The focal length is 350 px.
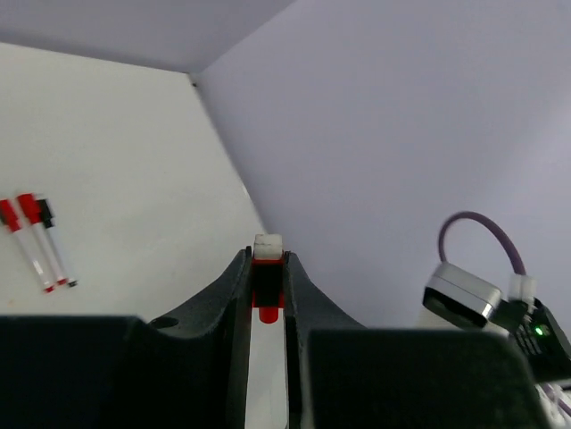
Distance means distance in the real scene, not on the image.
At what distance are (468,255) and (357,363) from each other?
79.2cm

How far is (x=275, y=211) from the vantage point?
0.851 meters

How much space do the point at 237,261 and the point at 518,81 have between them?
70.3 centimetres

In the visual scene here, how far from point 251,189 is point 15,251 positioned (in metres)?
0.546

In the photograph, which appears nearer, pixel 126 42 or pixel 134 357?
pixel 134 357

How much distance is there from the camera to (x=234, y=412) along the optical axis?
88 millimetres

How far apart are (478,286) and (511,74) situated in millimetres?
567

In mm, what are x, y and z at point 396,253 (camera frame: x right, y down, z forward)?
(250, 81, 777)

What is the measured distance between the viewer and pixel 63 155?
0.446 m

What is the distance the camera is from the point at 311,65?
732mm

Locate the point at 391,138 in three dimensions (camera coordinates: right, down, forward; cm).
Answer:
(22.0, -16.2, 71.6)

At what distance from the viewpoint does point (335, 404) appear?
30mm

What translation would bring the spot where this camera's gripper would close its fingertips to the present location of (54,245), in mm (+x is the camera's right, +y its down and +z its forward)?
(-253, 14, 241)

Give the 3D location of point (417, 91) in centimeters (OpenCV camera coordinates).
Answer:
(26.1, -24.4, 67.6)

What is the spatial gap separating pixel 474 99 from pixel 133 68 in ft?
2.065

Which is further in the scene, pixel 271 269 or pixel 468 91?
pixel 468 91

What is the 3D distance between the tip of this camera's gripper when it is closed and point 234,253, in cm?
53.9

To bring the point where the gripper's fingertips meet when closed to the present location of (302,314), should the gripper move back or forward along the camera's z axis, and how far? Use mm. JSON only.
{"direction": "back", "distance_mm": 67}

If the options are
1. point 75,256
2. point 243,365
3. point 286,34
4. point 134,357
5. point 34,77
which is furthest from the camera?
point 286,34

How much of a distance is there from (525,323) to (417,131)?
19.47 inches

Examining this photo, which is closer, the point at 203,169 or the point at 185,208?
the point at 185,208

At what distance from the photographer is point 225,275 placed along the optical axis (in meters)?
0.110

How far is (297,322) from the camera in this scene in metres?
0.076

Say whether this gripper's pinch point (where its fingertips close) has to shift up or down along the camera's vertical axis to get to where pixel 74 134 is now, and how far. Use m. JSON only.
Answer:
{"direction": "up", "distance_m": 0.130}

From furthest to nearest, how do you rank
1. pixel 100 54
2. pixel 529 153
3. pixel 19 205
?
1. pixel 529 153
2. pixel 100 54
3. pixel 19 205

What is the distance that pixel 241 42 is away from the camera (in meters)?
0.769

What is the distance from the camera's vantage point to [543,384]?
0.922ft
